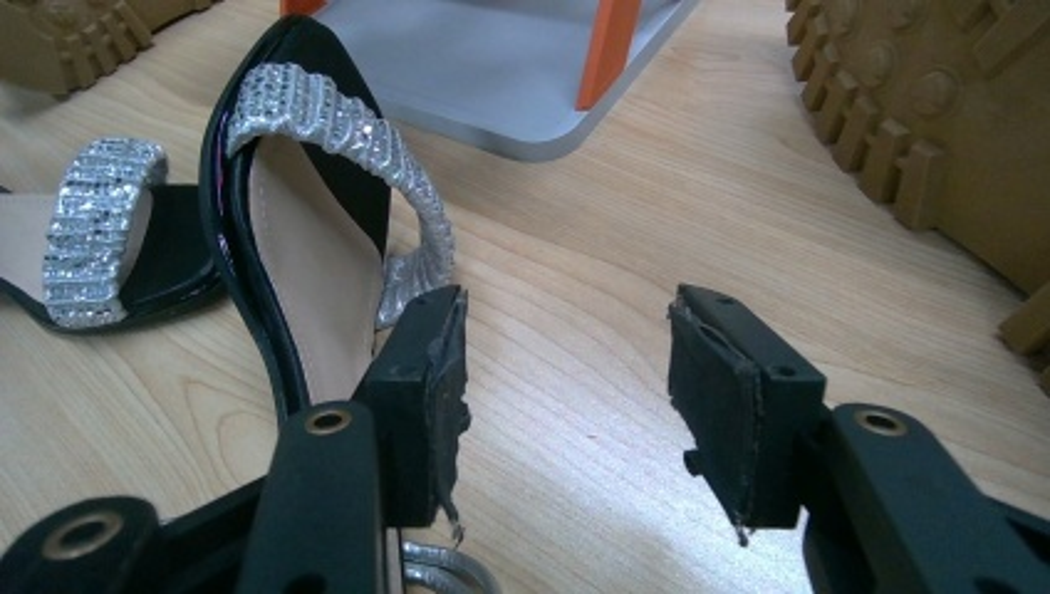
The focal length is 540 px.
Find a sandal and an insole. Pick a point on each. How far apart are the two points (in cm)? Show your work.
Sandal: pixel (303, 154), depth ≈ 18.4 cm
Insole: pixel (318, 253), depth ≈ 18.4 cm
Offset across the image ≈ 3.4 cm
Depth offset = 18.4 − 18.4 = 0.0 cm
Total distance = √(offset across the image² + depth offset²) = √(3.4² + 0.0²) = 3.4 cm
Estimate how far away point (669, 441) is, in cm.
17.5
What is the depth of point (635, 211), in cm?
23.3
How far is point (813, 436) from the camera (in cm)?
7.2
